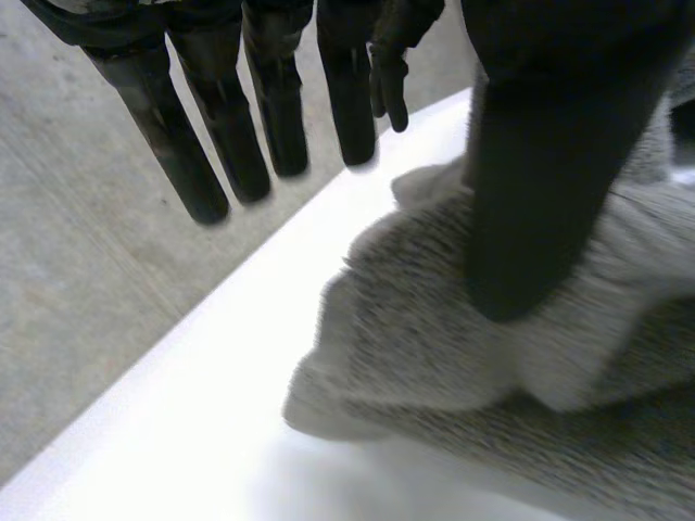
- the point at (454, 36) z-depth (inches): 43.8
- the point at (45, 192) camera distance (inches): 21.7
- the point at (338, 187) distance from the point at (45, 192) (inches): 18.2
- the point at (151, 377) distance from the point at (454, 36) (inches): 42.4
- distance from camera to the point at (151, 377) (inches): 21.5
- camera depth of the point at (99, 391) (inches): 22.4
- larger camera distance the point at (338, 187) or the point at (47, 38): point at (338, 187)
